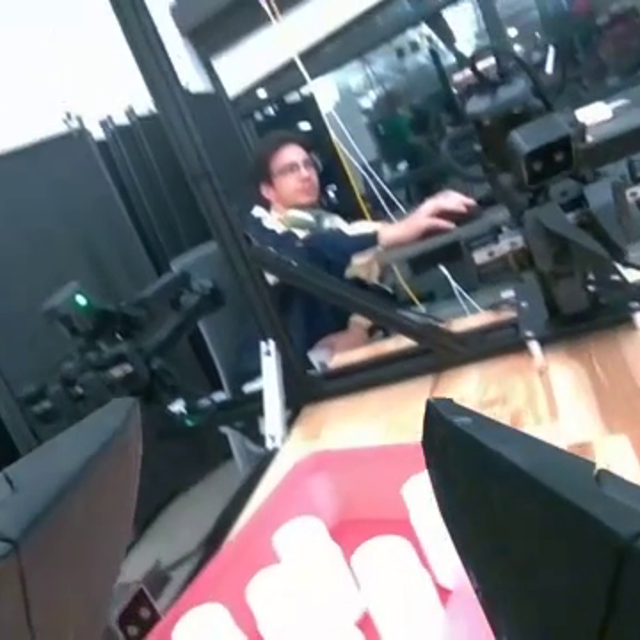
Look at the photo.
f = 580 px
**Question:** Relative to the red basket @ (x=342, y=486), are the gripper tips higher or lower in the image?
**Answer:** Higher

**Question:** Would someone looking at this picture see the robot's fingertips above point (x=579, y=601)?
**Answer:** Yes

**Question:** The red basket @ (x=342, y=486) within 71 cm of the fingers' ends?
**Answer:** Yes

